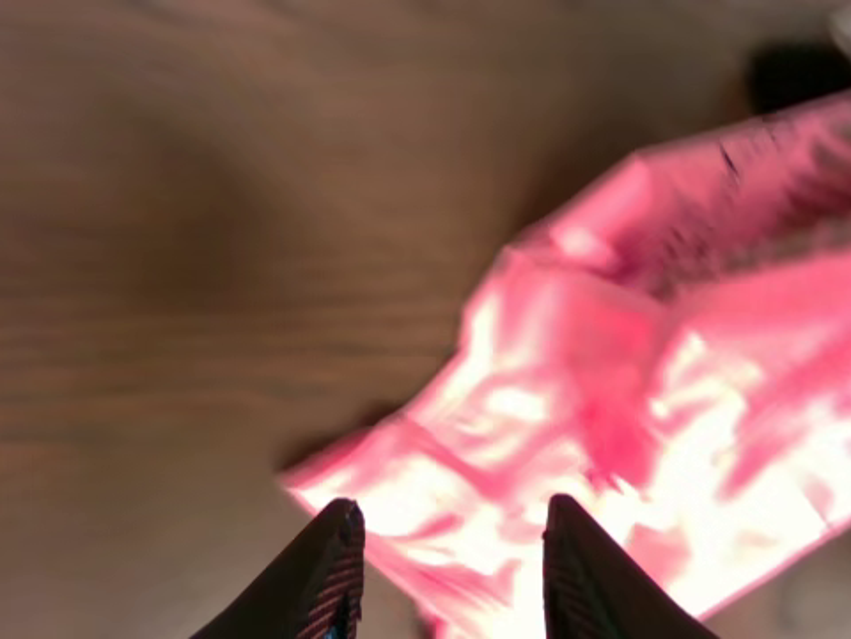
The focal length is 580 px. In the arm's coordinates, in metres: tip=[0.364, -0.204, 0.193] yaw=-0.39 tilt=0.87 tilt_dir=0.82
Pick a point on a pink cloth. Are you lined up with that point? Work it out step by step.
Pink cloth: pixel (726, 371)
Going straight down, the gripper lands at: (271, 523)
Offset right in the image ≈ 0.168 m
Offset up in the image ≈ 0.064 m
Image right, in the arm's axes = (cos(yaw), sin(yaw)) = (cos(-0.39), sin(-0.39)) = (0.925, -0.380)
Image up, in the arm's axes = (-sin(yaw), cos(yaw)) = (0.380, 0.925)
Move = offset right × image right + offset up × image up = 0.168 × (0.925, -0.380) + 0.064 × (0.380, 0.925) = (0.180, -0.005) m
Target = tip + move = (0.364, -0.204) + (0.180, -0.005) = (0.544, -0.209) m
Length of the move = √(0.180² + (-0.005)²) = 0.180 m
Lined up (within 0.02 m)? 0.180 ≥ 0.02, so no
